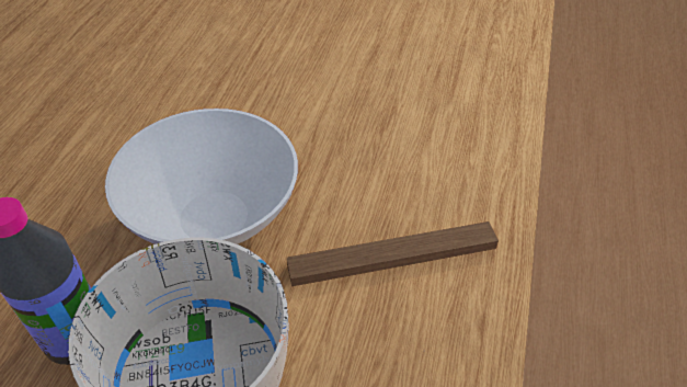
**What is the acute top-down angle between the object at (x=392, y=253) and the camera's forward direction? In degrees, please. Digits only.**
77

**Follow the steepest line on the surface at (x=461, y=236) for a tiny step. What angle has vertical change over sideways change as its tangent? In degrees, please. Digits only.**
0

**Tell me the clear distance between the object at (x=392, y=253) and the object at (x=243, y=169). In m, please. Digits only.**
0.040

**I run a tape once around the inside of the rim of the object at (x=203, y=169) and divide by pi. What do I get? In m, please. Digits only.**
0.189

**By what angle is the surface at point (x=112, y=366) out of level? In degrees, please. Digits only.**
78

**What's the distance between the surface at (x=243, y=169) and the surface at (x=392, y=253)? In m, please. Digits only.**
0.203

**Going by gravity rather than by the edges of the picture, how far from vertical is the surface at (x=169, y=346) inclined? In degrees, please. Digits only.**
90

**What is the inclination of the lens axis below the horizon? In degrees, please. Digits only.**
47

